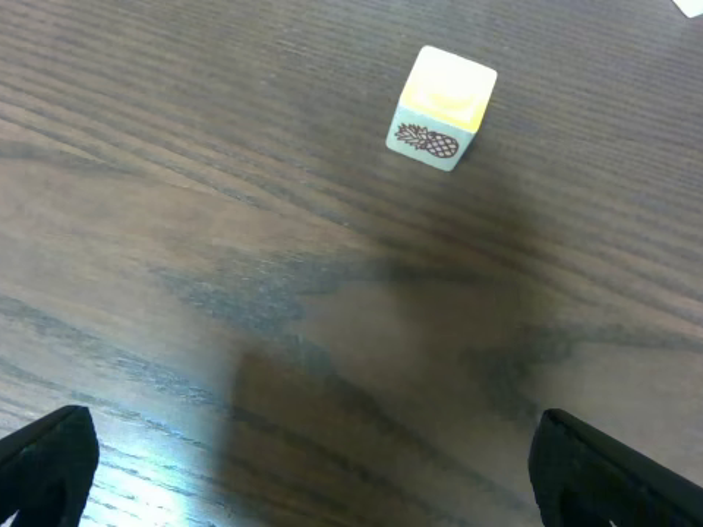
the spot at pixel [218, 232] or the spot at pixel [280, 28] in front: the spot at pixel [218, 232]
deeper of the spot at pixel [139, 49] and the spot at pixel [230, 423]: the spot at pixel [139, 49]
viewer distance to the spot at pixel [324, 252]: 7 inches
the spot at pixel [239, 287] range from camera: 7 inches
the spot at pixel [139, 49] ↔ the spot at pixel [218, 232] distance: 4 inches
